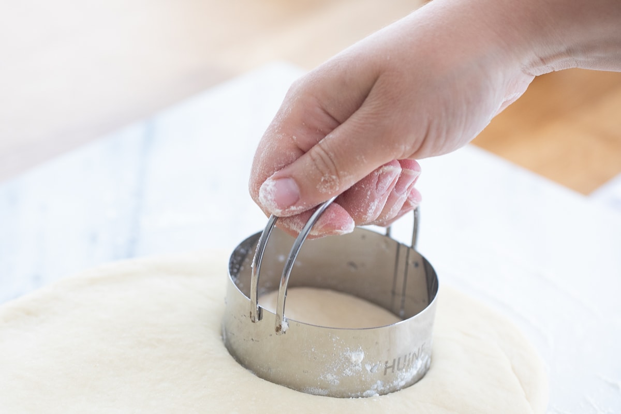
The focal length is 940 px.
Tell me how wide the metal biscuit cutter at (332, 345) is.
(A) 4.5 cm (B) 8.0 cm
(B) 8.0 cm
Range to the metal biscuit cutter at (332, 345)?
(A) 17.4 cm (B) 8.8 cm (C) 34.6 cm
(C) 34.6 cm
